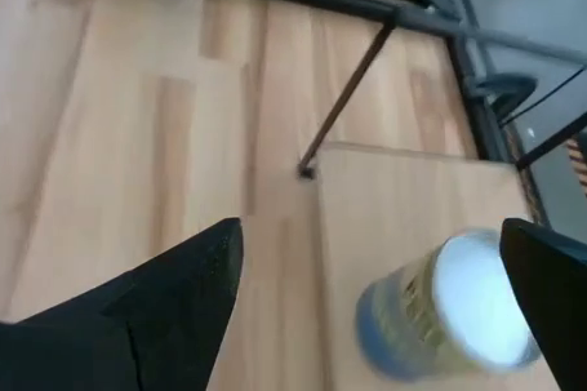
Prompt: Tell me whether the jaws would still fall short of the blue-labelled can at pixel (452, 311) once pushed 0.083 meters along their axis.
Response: No

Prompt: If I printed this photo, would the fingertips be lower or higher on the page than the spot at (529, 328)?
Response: Higher

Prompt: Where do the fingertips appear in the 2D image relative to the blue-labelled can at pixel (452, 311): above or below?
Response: Above

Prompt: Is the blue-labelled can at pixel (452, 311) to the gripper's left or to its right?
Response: Right

